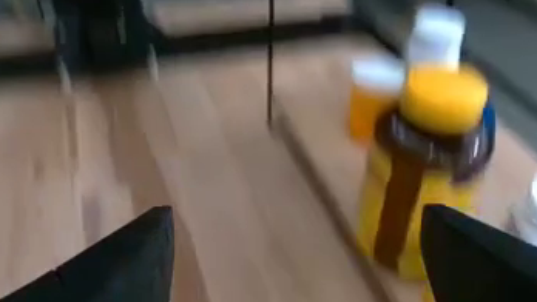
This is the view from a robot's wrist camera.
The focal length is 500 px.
Operator: Is the yellow cap at (445, 93) less or more of a hazard to an arm working on the left side of the view than to one on the right?
Robot: less
Operator: A horizontal line sweeps down the photo from the top edge. Which of the yellow cap at (445, 93) or the large amber bottle at (431, 148) does it touch first?
Robot: the yellow cap
Operator: Would a depth camera at this viewpoint give the white cap at (435, 39) a greater depth reading than the large amber bottle at (431, 148)?
Robot: yes
Operator: Would the yellow cap at (445, 93) be on the right or left hand side of a person facing the camera head-on?
Robot: left
